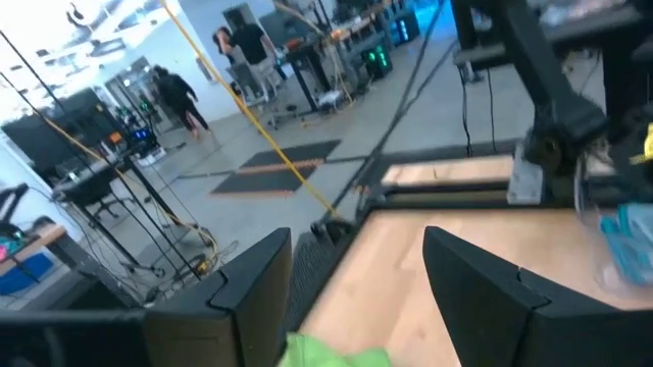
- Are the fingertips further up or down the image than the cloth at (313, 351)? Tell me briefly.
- The fingertips are further up in the image.
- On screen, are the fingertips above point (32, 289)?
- Yes.
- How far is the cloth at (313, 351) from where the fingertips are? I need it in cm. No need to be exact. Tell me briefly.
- About 42 cm straight-line.
